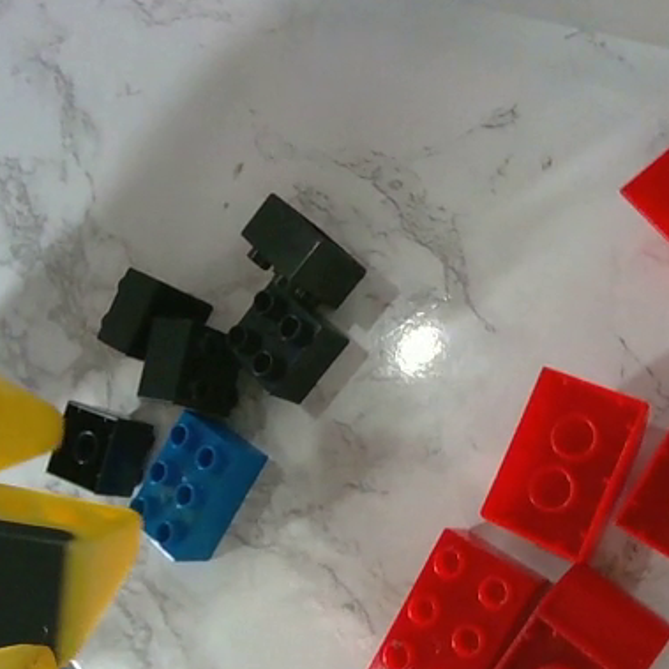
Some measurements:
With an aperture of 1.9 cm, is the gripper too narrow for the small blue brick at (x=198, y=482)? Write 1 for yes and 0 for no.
1

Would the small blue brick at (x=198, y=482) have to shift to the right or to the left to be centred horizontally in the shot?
right

